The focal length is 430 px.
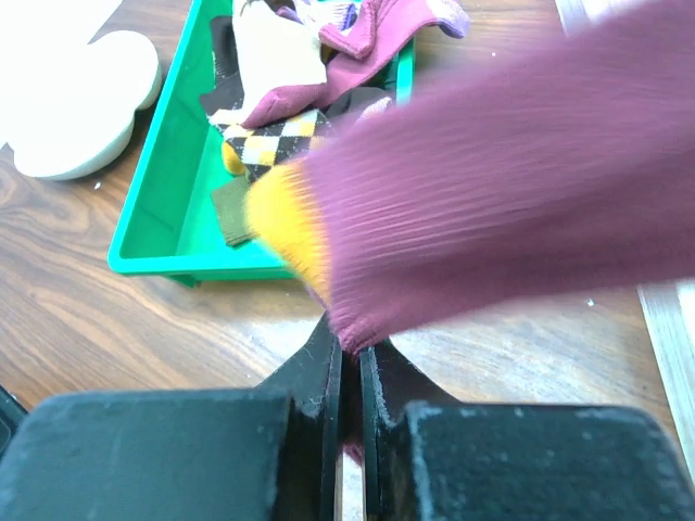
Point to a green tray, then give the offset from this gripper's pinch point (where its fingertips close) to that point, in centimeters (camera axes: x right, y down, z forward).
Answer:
(152, 206), offset (-18.0, -7.2, 22.9)

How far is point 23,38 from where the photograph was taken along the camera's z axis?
584mm

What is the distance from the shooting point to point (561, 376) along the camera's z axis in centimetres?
27.1

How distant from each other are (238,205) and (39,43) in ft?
1.571

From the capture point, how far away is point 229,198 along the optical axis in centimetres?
39.9

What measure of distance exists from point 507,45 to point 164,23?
0.460m

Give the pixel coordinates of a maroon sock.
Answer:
(489, 195)

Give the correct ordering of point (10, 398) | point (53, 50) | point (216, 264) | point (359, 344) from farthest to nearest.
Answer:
1. point (53, 50)
2. point (10, 398)
3. point (216, 264)
4. point (359, 344)

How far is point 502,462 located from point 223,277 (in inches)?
14.03

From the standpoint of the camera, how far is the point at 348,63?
0.347 meters

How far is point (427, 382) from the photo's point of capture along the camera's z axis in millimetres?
86

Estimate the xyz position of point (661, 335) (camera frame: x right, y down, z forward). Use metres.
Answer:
(0.180, 0.040, 0.249)

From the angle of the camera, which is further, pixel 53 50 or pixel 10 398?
pixel 53 50

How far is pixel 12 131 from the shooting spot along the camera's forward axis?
510 mm

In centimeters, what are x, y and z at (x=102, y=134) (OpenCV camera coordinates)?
(-28.8, -15.1, 48.0)

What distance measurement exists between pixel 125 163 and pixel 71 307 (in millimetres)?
171

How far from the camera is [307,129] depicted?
13.09 inches

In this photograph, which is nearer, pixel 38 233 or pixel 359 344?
pixel 359 344

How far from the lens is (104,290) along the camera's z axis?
41.6 centimetres
